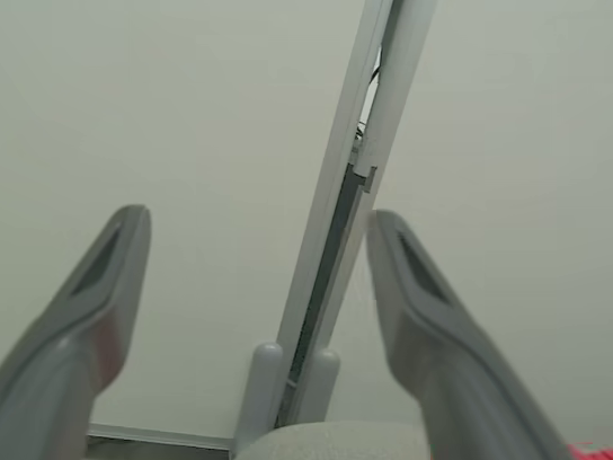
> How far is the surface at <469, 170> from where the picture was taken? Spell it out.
sixty-nine centimetres
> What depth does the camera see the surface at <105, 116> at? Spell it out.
sixty centimetres
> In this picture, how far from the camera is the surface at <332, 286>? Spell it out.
seventy-three centimetres
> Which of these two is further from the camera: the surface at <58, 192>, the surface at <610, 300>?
the surface at <610, 300>
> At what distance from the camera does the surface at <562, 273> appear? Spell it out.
seventy-seven centimetres
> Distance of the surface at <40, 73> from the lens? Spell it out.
fifty-seven centimetres
